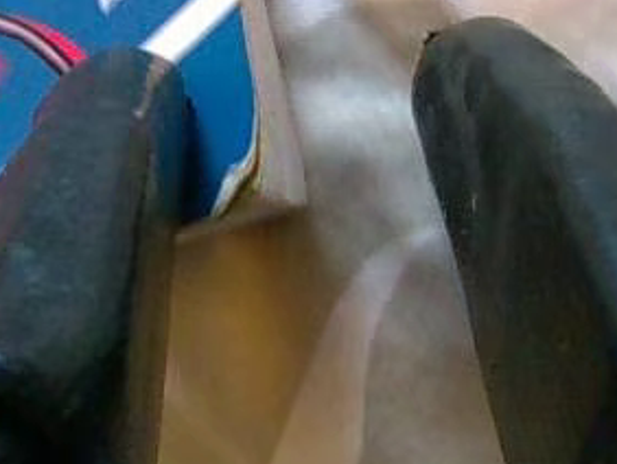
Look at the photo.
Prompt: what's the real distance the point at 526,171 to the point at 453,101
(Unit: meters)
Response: 0.023 m

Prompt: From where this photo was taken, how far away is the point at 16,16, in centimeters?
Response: 11.1 cm

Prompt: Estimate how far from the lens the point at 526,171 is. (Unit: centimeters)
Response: 7.9 cm

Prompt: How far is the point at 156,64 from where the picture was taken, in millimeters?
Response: 100 mm

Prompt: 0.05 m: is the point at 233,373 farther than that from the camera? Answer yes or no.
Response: yes

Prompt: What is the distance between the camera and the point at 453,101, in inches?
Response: 3.9 in

